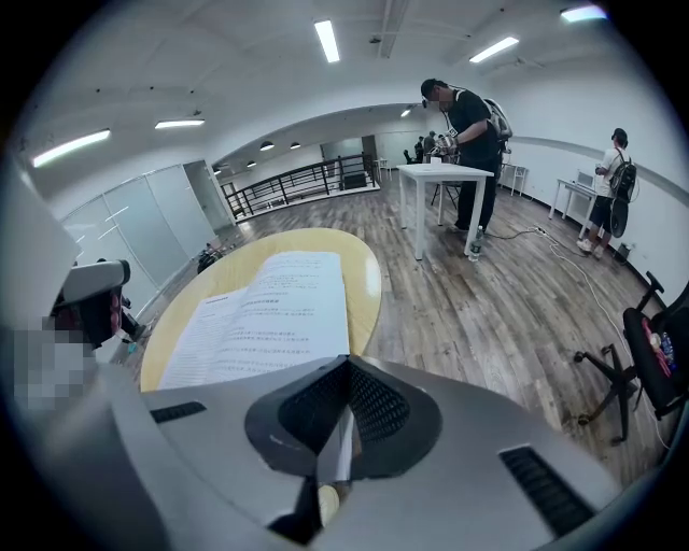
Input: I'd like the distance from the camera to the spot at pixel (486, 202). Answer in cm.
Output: 125.3 centimetres.
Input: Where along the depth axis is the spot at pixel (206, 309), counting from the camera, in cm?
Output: 26.4 centimetres.
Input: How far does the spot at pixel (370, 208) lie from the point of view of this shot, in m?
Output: 2.869 metres.
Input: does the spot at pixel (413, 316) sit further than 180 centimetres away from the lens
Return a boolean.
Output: False
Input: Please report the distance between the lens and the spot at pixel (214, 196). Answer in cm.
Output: 391.7 centimetres.
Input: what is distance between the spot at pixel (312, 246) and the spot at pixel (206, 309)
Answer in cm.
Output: 27.7 centimetres.
